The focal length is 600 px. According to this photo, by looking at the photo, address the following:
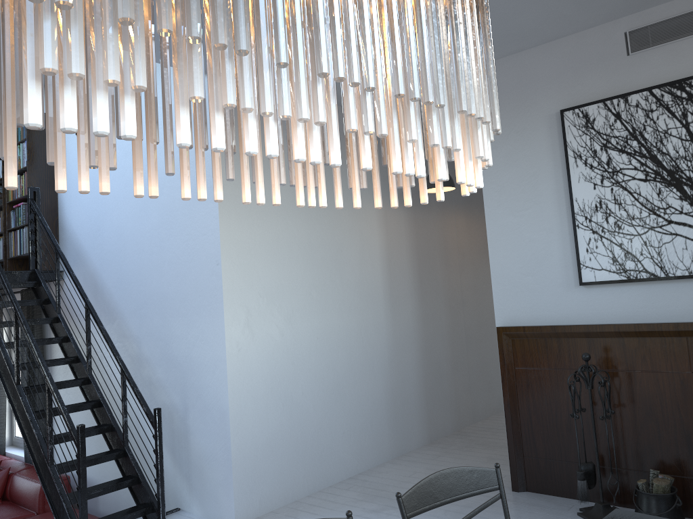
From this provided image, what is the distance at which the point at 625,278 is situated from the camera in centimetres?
404

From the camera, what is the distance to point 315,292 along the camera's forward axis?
5.06 meters

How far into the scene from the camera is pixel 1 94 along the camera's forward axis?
24.8 inches

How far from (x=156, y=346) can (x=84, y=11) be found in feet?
14.8

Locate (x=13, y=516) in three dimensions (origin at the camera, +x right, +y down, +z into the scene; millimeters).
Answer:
(-2911, 2459, 5237)

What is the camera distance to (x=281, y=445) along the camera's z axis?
4.58m

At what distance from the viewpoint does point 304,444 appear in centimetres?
476

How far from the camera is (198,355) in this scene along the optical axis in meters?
4.50

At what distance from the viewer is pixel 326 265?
5.21 m

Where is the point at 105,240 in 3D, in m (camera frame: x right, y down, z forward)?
(-2.19, 0.05, 5.46)

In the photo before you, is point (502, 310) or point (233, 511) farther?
point (502, 310)

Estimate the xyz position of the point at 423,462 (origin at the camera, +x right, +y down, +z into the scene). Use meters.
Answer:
(0.69, 2.04, 5.39)

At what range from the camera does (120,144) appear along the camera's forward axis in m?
5.34

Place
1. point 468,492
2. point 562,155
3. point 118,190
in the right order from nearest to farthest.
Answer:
point 468,492 < point 562,155 < point 118,190

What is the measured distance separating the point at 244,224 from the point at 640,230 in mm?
2792

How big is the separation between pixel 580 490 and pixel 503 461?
4.69 feet

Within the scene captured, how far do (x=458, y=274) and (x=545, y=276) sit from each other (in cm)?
246

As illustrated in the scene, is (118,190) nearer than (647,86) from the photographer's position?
No

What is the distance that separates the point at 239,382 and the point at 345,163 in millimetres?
2264

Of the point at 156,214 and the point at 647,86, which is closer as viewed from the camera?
the point at 647,86

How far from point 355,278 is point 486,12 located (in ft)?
15.4

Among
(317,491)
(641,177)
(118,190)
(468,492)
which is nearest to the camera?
(468,492)

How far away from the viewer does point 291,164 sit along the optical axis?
0.90m
